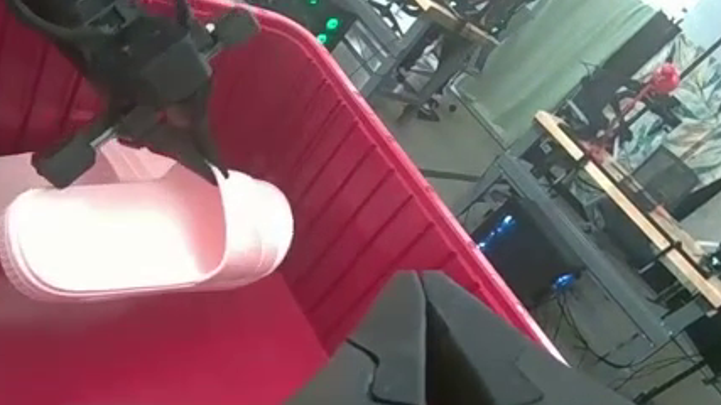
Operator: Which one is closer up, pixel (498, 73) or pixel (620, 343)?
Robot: pixel (620, 343)
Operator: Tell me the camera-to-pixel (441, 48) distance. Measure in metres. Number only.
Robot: 3.969
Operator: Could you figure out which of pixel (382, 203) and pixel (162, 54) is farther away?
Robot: pixel (382, 203)
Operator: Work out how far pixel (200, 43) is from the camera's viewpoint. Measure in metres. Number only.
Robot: 0.347
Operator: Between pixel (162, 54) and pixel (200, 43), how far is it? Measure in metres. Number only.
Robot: 0.027
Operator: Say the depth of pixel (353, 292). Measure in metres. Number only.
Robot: 0.545
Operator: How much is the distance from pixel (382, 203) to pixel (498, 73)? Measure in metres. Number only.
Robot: 4.558
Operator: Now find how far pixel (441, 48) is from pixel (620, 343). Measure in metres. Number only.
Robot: 2.301
